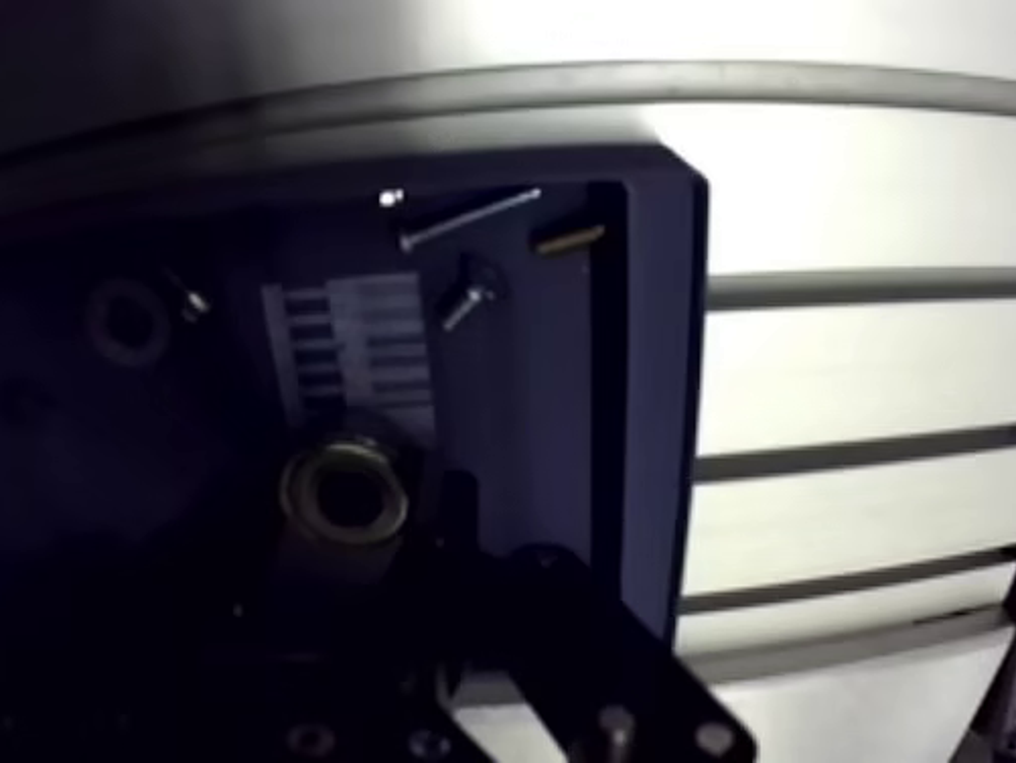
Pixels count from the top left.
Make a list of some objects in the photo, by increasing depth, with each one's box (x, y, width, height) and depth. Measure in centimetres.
silver bolt: [397, 187, 144, 67], 15.7 cm
silver bolt: [162, 268, 49, 55], 16.0 cm
silver bolt: [442, 284, 55, 49], 16.2 cm
brass ring: [280, 440, 128, 106], 18.0 cm

